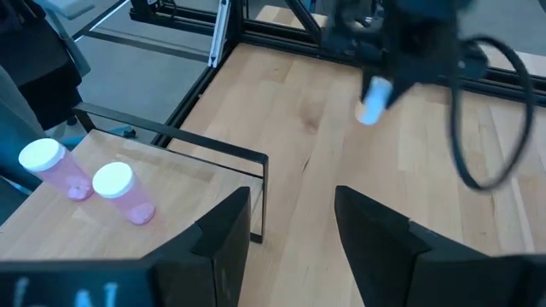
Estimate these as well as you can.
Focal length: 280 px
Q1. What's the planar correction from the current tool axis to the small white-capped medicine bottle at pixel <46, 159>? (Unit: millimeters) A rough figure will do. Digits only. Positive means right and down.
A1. (-180, 22)

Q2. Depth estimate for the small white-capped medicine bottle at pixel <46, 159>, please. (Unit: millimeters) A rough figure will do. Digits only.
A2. 205

